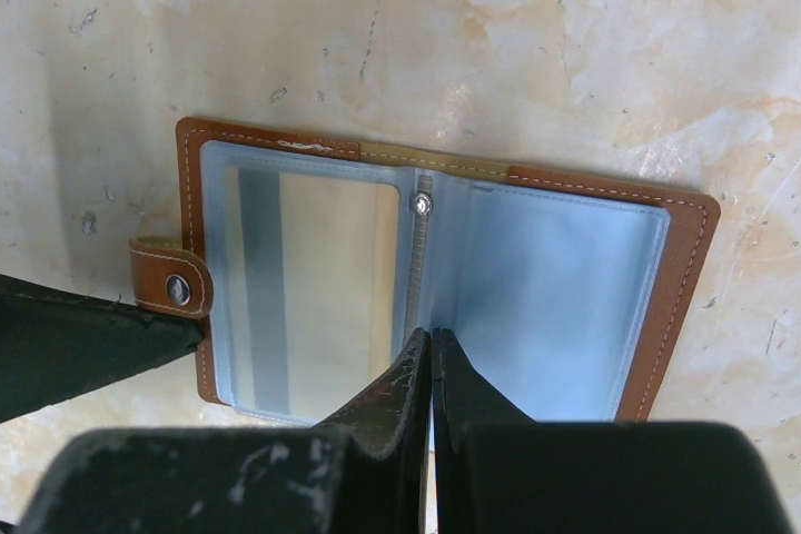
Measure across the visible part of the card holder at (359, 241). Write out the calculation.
Actual size ≈ 17.0 cm
Edges: (132, 254), (678, 330)
Size in the image = √((678 − 132)² + (330 − 254)²) = 551 px
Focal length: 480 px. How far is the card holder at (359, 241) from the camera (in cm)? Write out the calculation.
Distance = focal length × actual size / size in the image = 480 × 17.0 / 551 = 14.8 cm
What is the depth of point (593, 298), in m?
0.146
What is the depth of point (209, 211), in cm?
15.4
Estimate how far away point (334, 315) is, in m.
0.159
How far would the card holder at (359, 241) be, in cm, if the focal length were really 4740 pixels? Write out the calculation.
Distance = focal length × actual size / size in the image = 4740 × 17.0 / 551 = 146.2 cm
